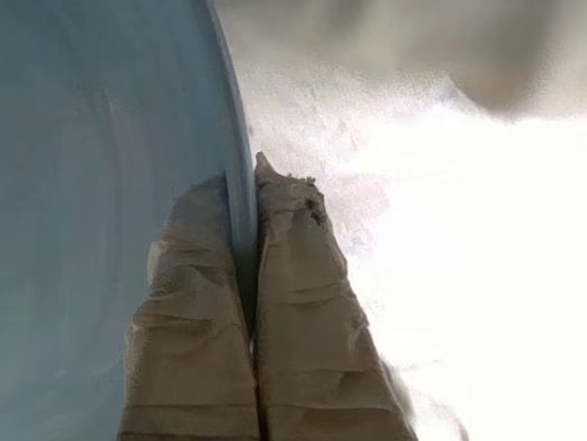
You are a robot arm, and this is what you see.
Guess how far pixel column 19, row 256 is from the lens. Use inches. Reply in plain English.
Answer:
It's about 6.7 inches away.
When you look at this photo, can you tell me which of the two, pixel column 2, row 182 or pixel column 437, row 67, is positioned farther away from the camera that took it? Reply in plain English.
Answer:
Pixel column 437, row 67 is the more distant one.
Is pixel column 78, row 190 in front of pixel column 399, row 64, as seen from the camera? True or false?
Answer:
True
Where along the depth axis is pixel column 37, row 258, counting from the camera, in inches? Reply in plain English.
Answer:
About 6.6 inches from the camera.
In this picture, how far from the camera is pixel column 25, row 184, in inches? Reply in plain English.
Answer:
Roughly 6.5 inches from the viewpoint.
